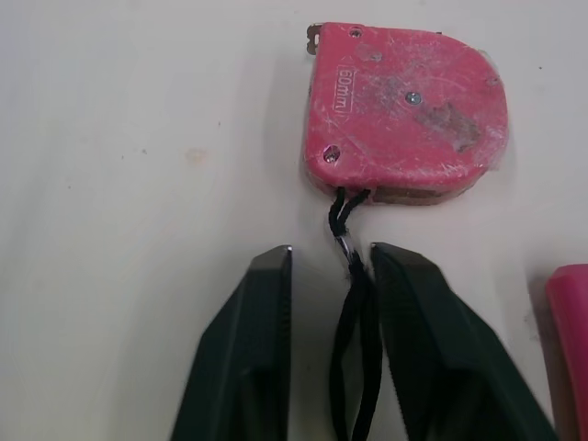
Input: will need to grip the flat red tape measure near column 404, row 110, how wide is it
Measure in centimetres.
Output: Probably around 5.9 centimetres.
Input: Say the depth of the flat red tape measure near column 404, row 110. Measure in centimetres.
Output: It's roughly 10.5 centimetres from the lens.
